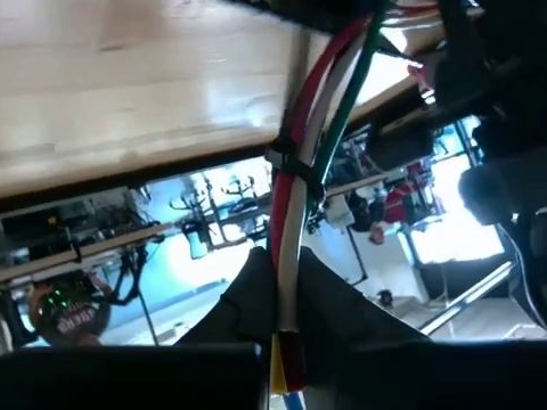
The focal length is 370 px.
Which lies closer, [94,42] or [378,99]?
[94,42]

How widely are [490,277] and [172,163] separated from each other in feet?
13.265

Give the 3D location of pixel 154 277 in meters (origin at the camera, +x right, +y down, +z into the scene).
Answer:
(-1.012, 0.612, 3.072)

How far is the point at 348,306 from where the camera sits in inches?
2.74

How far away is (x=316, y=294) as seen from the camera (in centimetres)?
7.4

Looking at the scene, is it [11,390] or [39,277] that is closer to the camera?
[11,390]

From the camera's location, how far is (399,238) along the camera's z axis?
3.873m

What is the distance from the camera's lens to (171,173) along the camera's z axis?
1.752ft

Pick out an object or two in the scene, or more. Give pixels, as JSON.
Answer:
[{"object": "thin black ziptie", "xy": [290, 167]}, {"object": "cables", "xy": [296, 136]}]

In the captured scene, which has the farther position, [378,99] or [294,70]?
[378,99]

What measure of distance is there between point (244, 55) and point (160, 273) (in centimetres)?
307.5

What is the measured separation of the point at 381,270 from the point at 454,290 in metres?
0.748

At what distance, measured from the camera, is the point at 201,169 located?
558 mm

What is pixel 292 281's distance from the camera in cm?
8.4

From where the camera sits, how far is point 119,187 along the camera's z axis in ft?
1.605

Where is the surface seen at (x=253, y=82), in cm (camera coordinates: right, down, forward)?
(-1.8, -10.8, 32.6)

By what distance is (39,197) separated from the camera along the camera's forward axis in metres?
0.433

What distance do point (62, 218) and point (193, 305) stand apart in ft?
4.752
